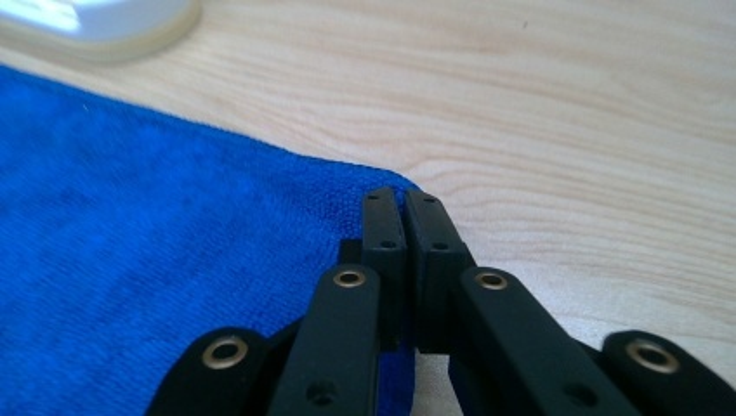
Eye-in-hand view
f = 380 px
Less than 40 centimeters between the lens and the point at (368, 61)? Yes
